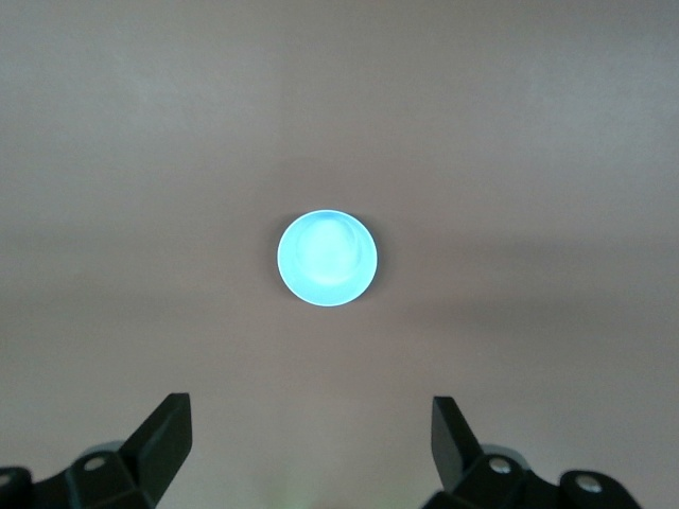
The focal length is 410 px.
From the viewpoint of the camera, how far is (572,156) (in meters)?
0.50

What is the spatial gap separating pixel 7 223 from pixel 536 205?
0.69m

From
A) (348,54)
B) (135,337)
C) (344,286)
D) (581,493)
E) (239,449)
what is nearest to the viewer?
(581,493)

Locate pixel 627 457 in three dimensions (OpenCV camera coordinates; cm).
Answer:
(42.6, 30.1, 60.7)

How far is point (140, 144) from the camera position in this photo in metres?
0.51

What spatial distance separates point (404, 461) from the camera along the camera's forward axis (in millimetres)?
618

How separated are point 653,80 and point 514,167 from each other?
18.3cm

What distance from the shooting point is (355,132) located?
1.642 feet

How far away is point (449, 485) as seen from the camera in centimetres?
12.4

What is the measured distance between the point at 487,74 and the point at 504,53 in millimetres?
29

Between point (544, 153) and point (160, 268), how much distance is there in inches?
20.29

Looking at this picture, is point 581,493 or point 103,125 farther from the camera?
point 103,125

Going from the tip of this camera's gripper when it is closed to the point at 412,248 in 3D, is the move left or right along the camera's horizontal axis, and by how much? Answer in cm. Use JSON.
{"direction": "right", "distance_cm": 10.2}

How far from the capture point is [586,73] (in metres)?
0.48

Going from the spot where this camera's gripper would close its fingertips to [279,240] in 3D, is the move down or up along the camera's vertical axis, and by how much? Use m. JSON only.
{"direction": "up", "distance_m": 0.081}

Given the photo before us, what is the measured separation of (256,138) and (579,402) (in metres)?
0.58

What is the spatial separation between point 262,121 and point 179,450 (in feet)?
1.41

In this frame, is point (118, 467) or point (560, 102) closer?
point (118, 467)

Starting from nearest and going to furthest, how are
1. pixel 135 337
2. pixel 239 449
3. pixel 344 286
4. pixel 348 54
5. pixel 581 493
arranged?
pixel 581 493 → pixel 348 54 → pixel 344 286 → pixel 135 337 → pixel 239 449

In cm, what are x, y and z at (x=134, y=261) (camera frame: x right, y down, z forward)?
(-27.9, 0.7, 54.7)

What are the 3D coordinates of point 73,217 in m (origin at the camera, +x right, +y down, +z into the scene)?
(-0.352, -0.050, 0.533)

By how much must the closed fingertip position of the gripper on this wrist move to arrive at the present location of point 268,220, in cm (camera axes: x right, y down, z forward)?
(-8.4, -10.6, 36.6)

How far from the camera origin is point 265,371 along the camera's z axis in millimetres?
584

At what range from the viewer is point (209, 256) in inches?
21.38

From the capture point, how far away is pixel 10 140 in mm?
510

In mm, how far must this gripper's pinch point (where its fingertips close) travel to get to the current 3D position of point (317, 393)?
451
